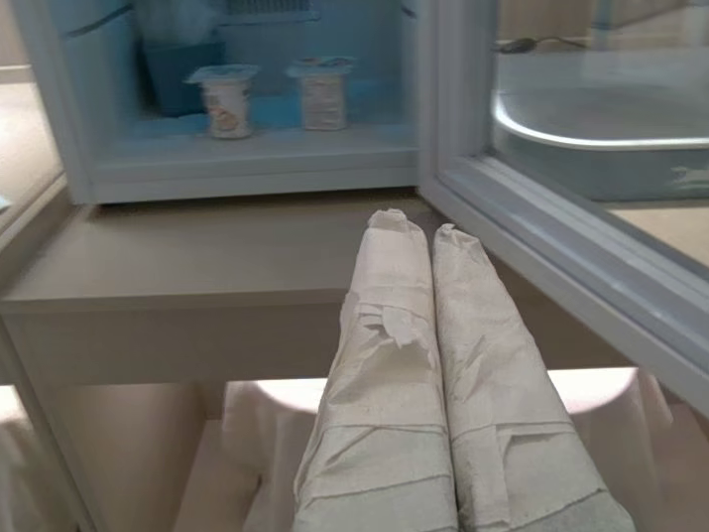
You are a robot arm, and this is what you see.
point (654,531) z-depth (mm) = 825
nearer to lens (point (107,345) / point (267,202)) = point (107,345)
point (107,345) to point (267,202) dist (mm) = 202
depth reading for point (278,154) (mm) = 624
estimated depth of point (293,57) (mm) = 775
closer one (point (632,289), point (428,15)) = point (632,289)
